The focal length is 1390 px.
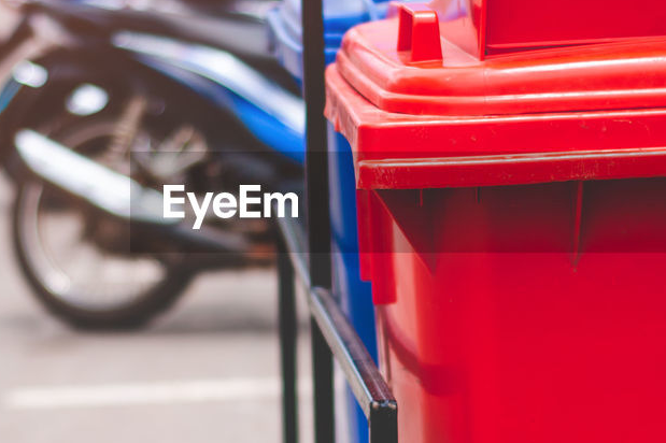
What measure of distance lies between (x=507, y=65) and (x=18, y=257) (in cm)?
387

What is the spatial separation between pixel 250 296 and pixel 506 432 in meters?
4.18

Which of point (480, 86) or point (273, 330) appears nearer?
point (480, 86)

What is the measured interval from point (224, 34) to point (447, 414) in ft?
11.8

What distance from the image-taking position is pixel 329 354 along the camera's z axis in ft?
7.41

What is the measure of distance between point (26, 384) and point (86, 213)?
69cm

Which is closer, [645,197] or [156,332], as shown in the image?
[645,197]

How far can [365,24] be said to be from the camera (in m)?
2.12

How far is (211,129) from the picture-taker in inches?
198

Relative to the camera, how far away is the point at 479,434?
1713 mm

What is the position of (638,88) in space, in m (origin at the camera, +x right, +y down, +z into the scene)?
(0.36, -0.15, 1.61)

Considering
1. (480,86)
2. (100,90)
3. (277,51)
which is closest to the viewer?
(480,86)

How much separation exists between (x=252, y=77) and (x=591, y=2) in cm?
338

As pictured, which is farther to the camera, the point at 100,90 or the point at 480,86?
the point at 100,90

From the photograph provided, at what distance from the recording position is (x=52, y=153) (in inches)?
203

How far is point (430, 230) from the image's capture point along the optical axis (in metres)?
1.70

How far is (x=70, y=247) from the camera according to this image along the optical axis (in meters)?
5.70

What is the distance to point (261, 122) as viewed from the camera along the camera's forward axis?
4945 millimetres

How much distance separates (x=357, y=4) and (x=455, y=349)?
101 centimetres

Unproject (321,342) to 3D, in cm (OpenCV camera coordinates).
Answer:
(-2, 19, 223)

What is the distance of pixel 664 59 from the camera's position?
162 centimetres

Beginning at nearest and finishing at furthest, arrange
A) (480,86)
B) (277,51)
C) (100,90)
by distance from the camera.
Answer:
(480,86) < (277,51) < (100,90)

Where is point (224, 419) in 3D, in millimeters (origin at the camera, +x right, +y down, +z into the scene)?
(-355, 648, 4546)
